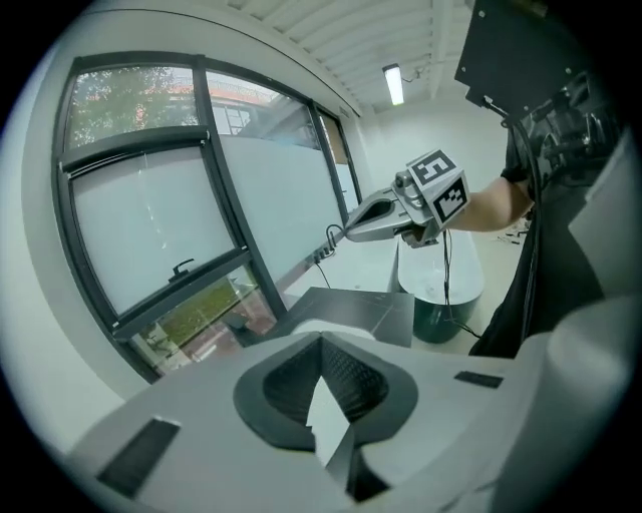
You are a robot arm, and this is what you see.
closer: pixel (449, 186) or pixel (215, 249) = pixel (449, 186)
pixel (314, 125) depth (m) = 2.3
pixel (324, 154)/pixel (315, 223) farther from lens = pixel (324, 154)
